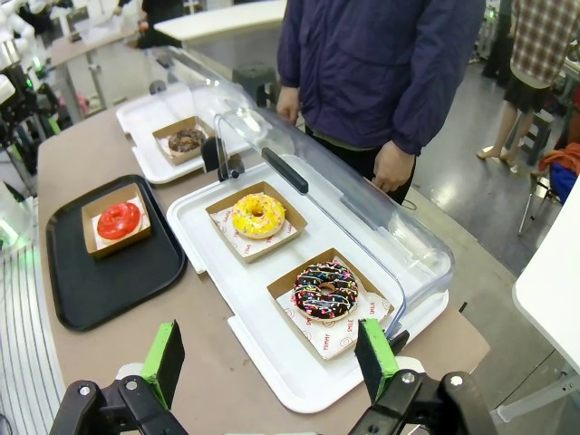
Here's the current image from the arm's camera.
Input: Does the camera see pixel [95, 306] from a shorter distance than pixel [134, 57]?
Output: Yes
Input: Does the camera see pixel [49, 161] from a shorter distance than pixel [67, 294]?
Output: No
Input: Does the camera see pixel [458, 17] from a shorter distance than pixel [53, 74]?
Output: Yes
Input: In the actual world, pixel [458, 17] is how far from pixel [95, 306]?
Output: 77.7 centimeters
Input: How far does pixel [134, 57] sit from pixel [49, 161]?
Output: 220.5 centimeters
